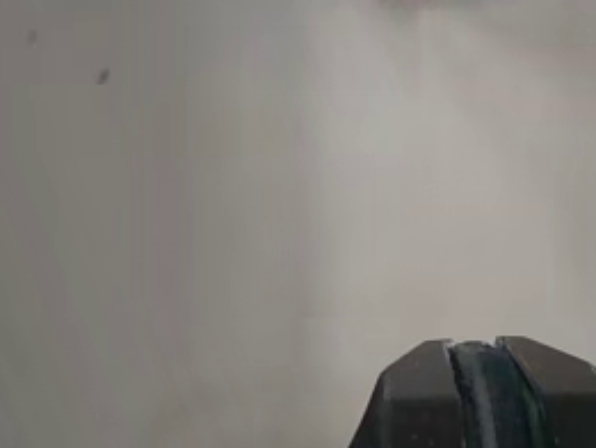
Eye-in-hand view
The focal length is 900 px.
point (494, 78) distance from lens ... 18 centimeters
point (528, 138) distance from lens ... 17 centimeters
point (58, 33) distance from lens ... 19 centimeters
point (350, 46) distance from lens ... 18 centimeters
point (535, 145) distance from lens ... 17 centimeters
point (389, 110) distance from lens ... 18 centimeters
